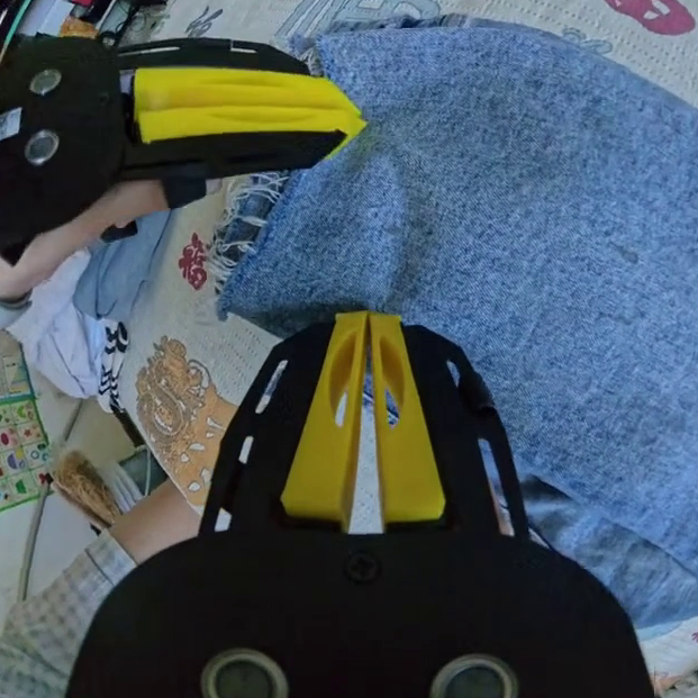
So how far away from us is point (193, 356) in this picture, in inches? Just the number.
11.5
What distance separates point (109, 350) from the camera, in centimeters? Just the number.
34.0
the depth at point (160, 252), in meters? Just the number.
0.285
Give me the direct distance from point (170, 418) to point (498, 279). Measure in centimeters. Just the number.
35.4
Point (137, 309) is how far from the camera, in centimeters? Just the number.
32.8
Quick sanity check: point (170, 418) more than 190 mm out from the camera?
yes
